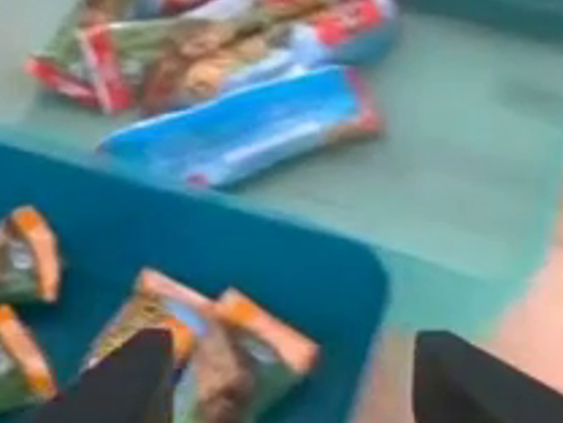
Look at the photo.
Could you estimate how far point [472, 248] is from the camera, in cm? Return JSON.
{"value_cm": 37.5}
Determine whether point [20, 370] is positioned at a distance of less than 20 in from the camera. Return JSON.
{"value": true}
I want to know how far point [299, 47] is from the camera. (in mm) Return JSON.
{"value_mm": 403}
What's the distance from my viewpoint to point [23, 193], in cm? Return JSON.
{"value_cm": 35.2}
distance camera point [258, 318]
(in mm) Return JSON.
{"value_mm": 333}
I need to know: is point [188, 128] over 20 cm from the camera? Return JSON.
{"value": true}
